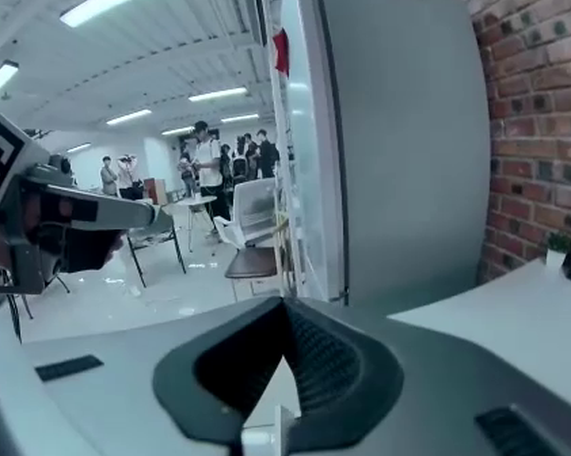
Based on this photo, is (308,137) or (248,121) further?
(248,121)

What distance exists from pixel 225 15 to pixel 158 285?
323.8cm

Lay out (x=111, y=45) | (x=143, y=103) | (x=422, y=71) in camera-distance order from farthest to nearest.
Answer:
(x=143, y=103)
(x=111, y=45)
(x=422, y=71)

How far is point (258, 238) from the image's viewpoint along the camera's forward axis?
1.72 m

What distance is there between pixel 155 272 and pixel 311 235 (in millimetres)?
2245

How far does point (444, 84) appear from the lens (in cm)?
36.6

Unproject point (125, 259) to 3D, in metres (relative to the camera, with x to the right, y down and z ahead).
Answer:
(-2.222, 0.508, 2.458)

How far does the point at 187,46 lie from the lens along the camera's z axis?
2127 millimetres

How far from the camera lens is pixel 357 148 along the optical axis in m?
0.41

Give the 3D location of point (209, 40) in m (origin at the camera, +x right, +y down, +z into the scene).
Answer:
(-1.100, -2.666, 2.119)

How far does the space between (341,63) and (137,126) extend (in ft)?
15.71

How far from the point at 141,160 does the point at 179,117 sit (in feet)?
4.11

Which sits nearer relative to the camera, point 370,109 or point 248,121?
point 370,109

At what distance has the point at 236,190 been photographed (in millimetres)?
1505

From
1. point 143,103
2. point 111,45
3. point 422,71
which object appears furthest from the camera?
point 143,103

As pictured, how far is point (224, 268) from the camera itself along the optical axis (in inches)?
84.76

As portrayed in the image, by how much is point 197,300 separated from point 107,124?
425.2 centimetres

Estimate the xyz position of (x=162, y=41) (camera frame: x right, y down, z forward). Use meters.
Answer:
(-1.714, -2.504, 1.862)

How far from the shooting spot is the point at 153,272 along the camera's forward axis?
2.15 meters

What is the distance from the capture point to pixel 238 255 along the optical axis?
144.0 centimetres

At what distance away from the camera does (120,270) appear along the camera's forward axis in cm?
219.2

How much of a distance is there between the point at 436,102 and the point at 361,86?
0.21 metres
